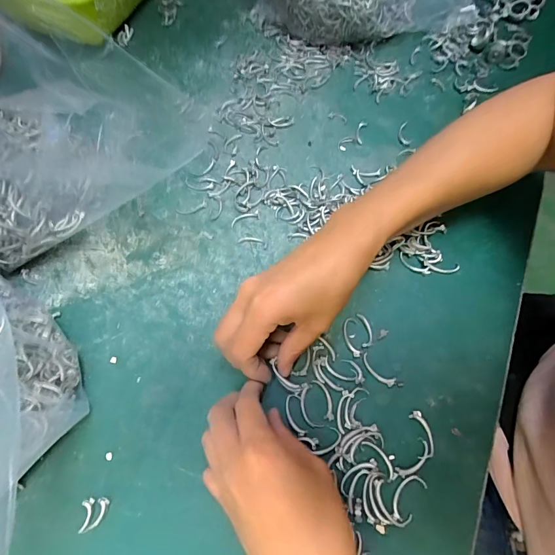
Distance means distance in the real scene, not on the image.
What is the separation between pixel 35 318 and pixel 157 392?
4.47 inches

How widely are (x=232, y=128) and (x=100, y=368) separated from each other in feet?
0.946

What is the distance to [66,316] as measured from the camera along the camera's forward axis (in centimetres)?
32.9

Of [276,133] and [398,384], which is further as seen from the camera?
[276,133]

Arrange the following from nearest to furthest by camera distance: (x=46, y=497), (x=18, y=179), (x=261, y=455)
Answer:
1. (x=261, y=455)
2. (x=46, y=497)
3. (x=18, y=179)

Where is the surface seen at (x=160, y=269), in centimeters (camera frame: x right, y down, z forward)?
(-10.9, -0.8, 35.0)

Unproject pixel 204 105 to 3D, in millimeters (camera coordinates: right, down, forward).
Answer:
(-87, -204, 446)

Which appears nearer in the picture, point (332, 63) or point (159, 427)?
point (159, 427)

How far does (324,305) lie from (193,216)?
191 millimetres

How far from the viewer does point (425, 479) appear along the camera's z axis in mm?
260

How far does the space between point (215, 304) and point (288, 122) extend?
232 mm

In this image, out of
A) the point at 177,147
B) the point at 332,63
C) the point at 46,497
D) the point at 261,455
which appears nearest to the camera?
the point at 261,455

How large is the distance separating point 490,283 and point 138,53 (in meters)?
0.525

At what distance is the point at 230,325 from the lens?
26.0cm

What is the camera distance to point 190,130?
0.429 m

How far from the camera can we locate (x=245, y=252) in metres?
0.355

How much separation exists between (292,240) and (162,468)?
0.216 meters

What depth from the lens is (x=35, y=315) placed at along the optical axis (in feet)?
0.989

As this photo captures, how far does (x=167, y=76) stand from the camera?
0.489 m

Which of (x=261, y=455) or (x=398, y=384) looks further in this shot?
(x=398, y=384)

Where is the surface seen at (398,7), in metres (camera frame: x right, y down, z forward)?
(0.160, -0.355, 0.494)

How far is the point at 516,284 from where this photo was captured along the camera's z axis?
323 mm

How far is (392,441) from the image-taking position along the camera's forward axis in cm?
27.2
